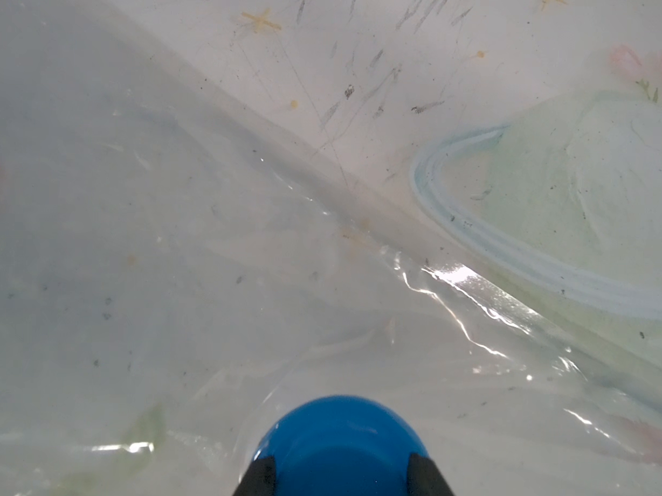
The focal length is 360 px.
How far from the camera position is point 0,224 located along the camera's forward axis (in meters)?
0.17

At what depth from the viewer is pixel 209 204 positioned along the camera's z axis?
188 mm

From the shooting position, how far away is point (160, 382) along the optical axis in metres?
0.17

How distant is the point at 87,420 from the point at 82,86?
15.5 cm

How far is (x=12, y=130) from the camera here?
18.5cm

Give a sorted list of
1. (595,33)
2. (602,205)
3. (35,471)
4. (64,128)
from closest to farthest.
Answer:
(35,471), (64,128), (602,205), (595,33)

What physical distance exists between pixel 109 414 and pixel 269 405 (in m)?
0.07

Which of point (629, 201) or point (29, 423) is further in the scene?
point (629, 201)

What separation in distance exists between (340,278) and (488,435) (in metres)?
0.10

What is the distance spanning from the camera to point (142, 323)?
171 mm

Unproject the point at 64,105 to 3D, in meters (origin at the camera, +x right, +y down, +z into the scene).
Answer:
(-0.136, -0.069, 0.192)

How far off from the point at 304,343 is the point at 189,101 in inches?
5.36

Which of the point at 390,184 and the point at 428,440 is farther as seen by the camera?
the point at 390,184

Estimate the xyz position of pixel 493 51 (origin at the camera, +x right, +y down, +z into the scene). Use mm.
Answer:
(105, -118, 234)

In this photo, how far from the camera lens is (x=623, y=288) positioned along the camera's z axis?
0.671ft

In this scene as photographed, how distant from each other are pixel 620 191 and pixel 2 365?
1.105 ft

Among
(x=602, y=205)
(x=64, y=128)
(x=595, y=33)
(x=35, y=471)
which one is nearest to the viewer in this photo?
(x=35, y=471)

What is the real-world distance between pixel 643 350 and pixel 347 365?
16.8cm

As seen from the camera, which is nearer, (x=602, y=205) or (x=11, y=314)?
(x=11, y=314)

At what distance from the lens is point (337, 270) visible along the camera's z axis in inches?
7.37

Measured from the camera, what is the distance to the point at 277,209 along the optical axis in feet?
0.63

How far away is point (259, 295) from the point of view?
18.0cm

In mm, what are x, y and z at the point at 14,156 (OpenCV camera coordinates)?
(-154, -42, 182)
